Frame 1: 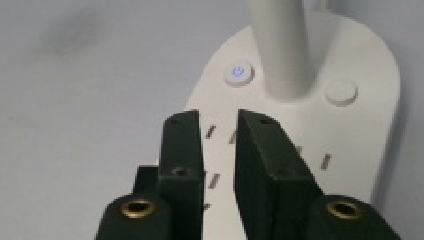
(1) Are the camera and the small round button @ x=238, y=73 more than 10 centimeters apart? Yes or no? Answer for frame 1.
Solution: yes
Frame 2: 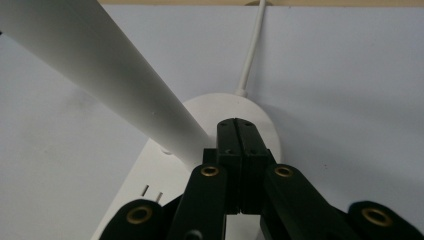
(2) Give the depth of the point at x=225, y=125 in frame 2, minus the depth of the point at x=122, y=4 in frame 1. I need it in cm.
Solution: -22.2 centimeters
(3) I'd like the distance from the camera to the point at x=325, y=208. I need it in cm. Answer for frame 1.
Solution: 7.2 centimeters
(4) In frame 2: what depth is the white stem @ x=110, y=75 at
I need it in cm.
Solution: 6.6 centimeters
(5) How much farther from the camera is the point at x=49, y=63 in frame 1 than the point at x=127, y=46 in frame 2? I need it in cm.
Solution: 24.6 centimeters
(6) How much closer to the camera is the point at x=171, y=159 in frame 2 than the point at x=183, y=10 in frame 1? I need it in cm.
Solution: 15.0 centimeters
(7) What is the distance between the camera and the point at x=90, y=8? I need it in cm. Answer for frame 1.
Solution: 33.4 centimeters
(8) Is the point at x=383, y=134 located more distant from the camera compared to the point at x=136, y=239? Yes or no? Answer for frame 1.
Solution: yes
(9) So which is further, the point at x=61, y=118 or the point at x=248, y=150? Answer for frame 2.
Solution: the point at x=61, y=118
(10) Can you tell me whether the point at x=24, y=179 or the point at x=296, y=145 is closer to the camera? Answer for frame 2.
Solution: the point at x=296, y=145
